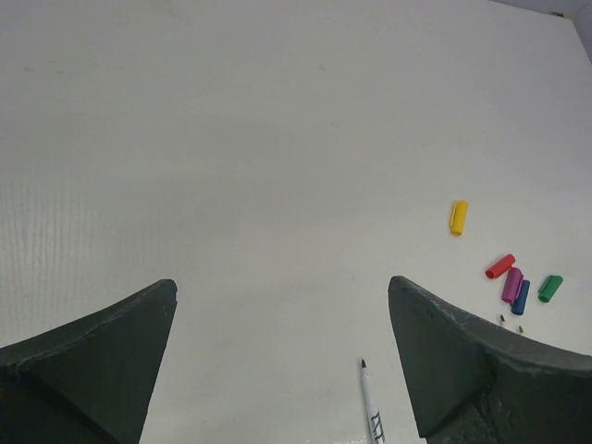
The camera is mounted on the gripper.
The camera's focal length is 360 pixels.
Question: would 6 cm of forward travel leave the gripper short of the purple cap near column 514, row 277
Reply YES or NO.
Answer: YES

Question: lateral delta fingertips to the pen near column 375, row 425
(in centimeters)
Answer: Right 6.8 cm

Question: In this picture, the purple cap near column 514, row 277 is left of the gripper or right?
Answer: Right

